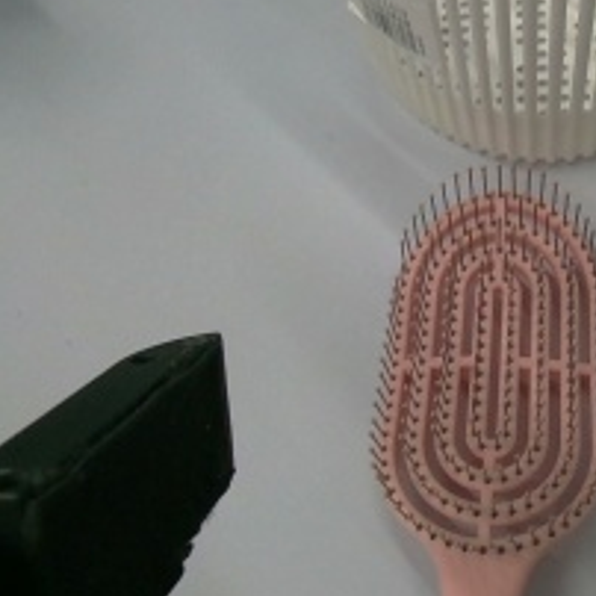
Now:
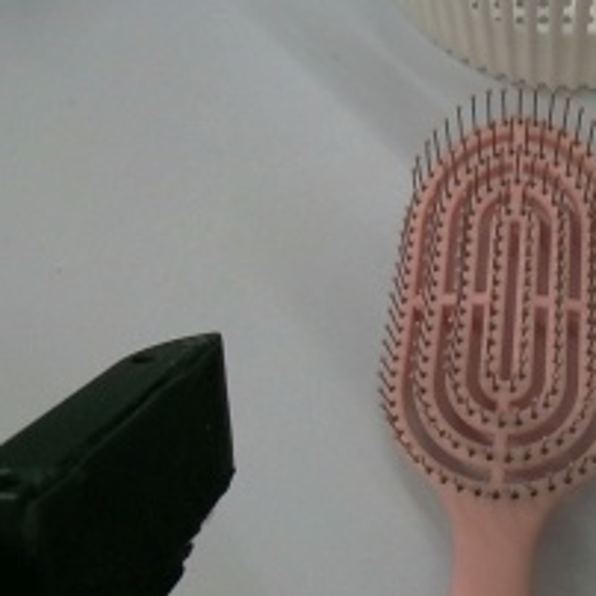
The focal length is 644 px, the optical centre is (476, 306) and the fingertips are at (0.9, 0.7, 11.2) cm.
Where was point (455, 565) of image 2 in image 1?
out of view
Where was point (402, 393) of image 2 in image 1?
[393, 453]
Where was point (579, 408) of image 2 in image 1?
[561, 464]
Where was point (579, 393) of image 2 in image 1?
[561, 449]
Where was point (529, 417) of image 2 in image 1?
[514, 473]
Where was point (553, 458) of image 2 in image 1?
[537, 512]
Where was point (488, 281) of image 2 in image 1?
[473, 345]
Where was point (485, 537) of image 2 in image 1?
[473, 591]
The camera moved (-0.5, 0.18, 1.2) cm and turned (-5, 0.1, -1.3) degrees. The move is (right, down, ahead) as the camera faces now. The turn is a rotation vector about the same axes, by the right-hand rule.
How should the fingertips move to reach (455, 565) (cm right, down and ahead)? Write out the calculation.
In image 1: out of view, so can't triangulate
Estimated depth ≈ 15.7 cm
Right of the camera = (x - centre x) × depth / focal length = (455 - 476) × 15.7 / 644 = -0.5 cm
Down from the camera = (y - centre y) × depth / focal length = (565 - 306) × 15.7 / 644 = 6.3 cm
From the fingertips = (right, down, depth) - fingertips = (-0.5, 6.3, 15.7) - (0.9, 0.7, 11.2) = (-1.4, 5.6, 4.5) cm
Between the fingers? no
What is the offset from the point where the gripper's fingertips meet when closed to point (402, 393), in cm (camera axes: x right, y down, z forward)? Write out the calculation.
In image 1: (393, 453)
Lens distortion: small, but the point shifts too little to triangulate reliably
Estimated depth ≈ 18.5 cm
Right of the camera = (x - centre x) × depth / focal length = (402 - 476) × 18.5 / 644 = -2.1 cm
Down from the camera = (y - centre y) × depth / focal length = (393 - 306) × 18.5 / 644 = 2.5 cm
From the fingertips = (right, down, depth) - fingertips = (-2.1, 2.5, 18.5) - (0.9, 0.7, 11.2) = (-3.0, 1.8, 7.3) cm
Between the fingers? no
